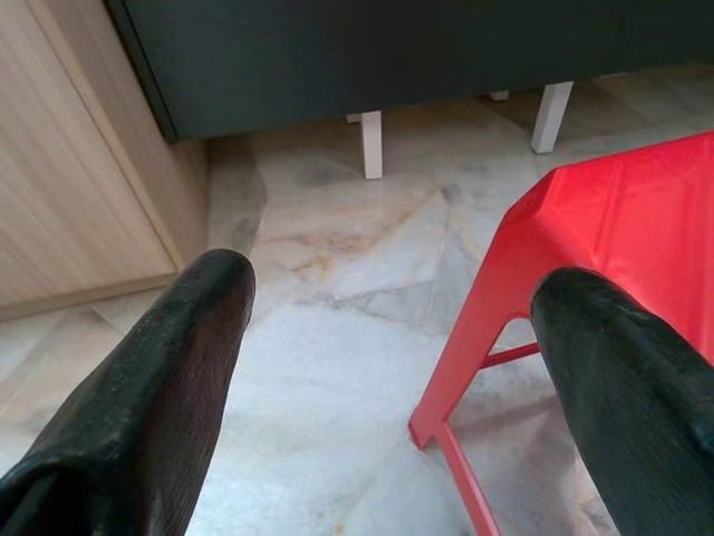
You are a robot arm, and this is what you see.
Query: In three-dimensional space, how far apart are pixel (x=34, y=401) and pixel (x=111, y=319)?
Result: 0.167 meters.
Query: Would you say pixel (x=520, y=214) lies more than 0.48 meters from where the camera is? Return a boolean.
Result: False
Query: please estimate depth for pixel (x=116, y=265)
Result: 0.704 meters.
Query: Is pixel (x=339, y=169) nearer than 2 meters to the camera or not? Return a boolean.
Result: True
